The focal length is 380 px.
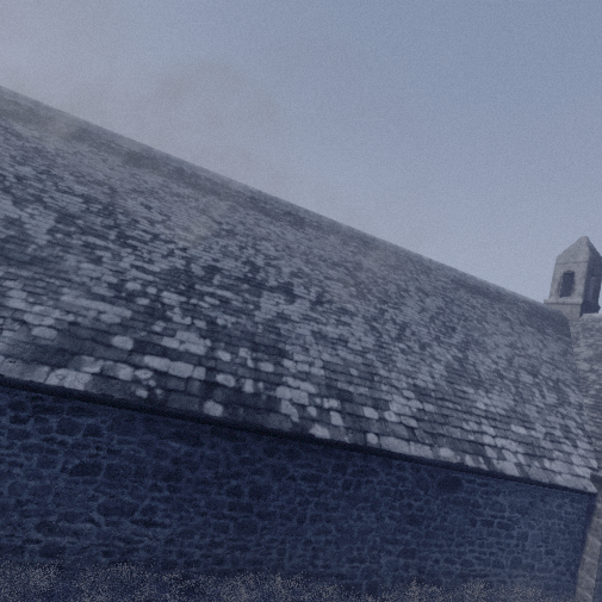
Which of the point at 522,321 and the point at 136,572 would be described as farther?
the point at 522,321

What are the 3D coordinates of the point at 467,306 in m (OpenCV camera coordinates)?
(6.22, 0.20, 14.22)

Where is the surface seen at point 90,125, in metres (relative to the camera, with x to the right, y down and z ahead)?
(-6.51, -5.42, 11.55)

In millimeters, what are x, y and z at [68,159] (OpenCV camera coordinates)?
(-6282, -3850, 10163)

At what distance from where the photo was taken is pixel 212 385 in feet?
22.5

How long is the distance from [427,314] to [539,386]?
414cm

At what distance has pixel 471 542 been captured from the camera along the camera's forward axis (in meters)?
8.54

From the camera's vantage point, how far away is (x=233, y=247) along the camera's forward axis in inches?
410

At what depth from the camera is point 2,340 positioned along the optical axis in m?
5.79

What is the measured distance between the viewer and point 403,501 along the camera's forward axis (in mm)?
7945

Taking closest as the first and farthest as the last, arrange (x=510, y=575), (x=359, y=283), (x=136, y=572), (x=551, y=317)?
(x=136, y=572)
(x=510, y=575)
(x=359, y=283)
(x=551, y=317)

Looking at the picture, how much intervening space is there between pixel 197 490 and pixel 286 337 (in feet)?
11.2

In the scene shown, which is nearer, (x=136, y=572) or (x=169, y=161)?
(x=136, y=572)

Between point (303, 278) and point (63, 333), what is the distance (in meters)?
6.07

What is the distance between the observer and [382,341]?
1011 centimetres

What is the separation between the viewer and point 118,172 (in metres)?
10.8

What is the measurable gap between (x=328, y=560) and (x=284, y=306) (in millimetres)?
5200

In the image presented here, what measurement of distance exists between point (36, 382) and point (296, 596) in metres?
5.53

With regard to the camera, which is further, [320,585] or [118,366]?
[320,585]

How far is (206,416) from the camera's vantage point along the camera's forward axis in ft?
21.0

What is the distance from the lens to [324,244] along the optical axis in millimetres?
13001

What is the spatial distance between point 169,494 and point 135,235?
18.5 ft

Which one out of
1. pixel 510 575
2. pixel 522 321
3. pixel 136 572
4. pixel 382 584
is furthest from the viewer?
pixel 522 321
